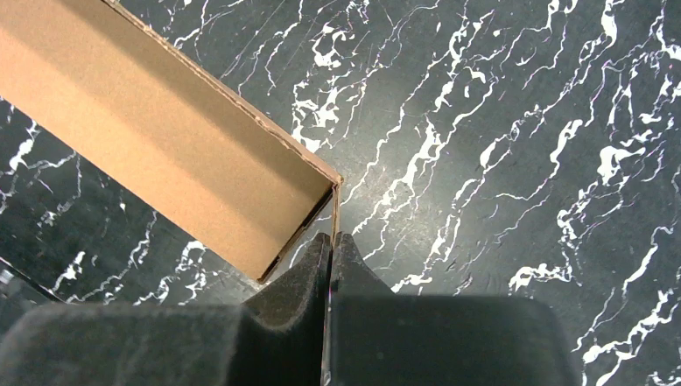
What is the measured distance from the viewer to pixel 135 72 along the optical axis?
0.571 feet

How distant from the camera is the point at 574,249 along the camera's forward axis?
1.206 feet

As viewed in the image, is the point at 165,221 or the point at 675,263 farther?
the point at 675,263

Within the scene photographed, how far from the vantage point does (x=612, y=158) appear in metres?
0.374

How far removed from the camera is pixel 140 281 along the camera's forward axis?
34.3 centimetres

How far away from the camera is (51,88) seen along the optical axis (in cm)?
17.1

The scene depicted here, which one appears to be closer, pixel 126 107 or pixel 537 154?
pixel 126 107

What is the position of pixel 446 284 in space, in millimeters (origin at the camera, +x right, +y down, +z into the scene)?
(102, 88, 359)

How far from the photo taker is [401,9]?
366 mm

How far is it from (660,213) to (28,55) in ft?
1.688

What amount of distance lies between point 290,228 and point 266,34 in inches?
9.82

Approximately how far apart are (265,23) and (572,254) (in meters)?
0.373

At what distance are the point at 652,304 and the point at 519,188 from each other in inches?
7.24

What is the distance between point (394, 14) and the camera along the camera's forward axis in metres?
0.365

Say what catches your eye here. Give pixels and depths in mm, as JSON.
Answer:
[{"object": "box", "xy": [157, 140], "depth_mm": 177}]

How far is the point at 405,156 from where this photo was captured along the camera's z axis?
36.1 centimetres

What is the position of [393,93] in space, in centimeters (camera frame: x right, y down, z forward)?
(5.1, -9.5, 36.2)
